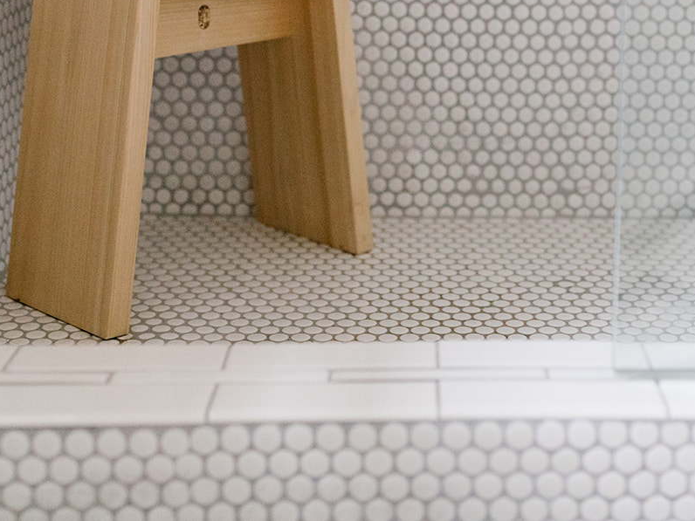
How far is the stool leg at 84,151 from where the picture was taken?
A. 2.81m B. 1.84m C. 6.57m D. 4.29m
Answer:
B
